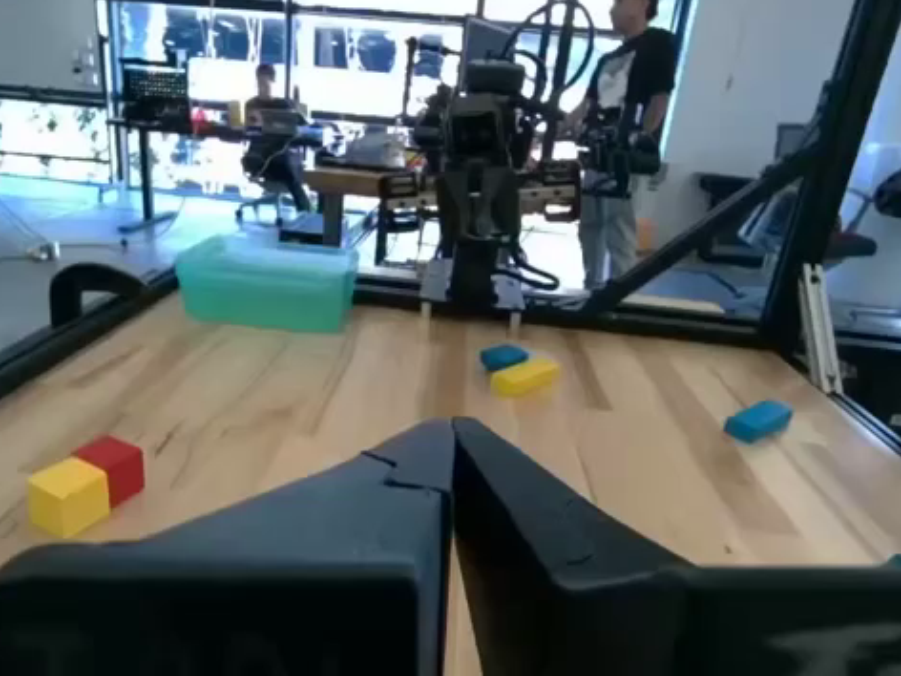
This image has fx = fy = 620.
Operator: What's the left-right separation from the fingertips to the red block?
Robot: left by 18.0 centimetres
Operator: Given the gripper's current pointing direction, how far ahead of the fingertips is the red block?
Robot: 22.9 centimetres
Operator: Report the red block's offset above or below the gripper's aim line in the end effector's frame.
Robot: down by 13.8 centimetres
